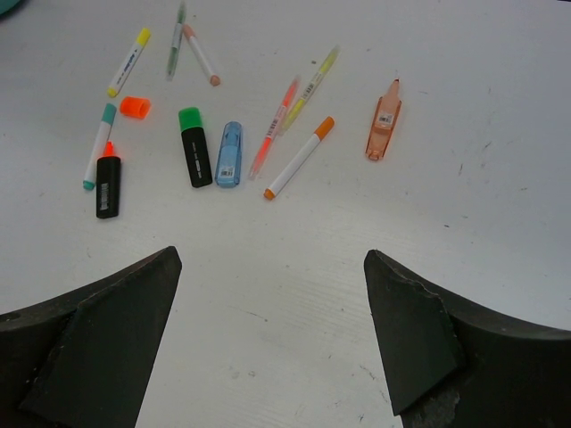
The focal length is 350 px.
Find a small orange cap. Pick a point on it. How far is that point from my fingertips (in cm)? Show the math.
Where the fingertips would meet: at (270, 258), depth: about 14.9 cm
Small orange cap: at (134, 107), depth: about 44.2 cm
Ahead = object depth - fingertip depth = 44.2 - 14.9 = 29.3 cm
Right of the fingertips: about -18.7 cm
Down from the fingertips: about -15.9 cm
Straight-line distance = sqrt(ahead^2 + right^2 + down^2) = sqrt(29.3^2 + (-18.7)^2 + (-15.9)^2) = 38.2 cm
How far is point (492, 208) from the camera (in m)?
0.350
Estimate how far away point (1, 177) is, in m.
0.435
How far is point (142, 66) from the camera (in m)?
0.484
